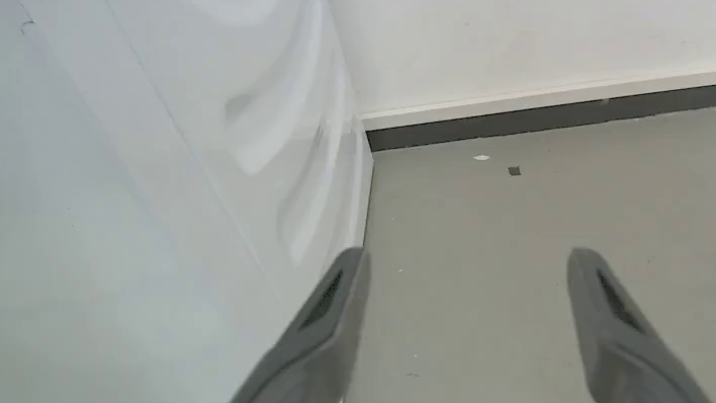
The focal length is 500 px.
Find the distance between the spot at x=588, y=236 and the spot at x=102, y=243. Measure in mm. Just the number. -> 515
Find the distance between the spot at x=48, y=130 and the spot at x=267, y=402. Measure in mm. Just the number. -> 213
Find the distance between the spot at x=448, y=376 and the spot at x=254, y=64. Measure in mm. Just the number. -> 345
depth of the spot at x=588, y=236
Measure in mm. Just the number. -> 586
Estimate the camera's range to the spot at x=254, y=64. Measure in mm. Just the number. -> 417
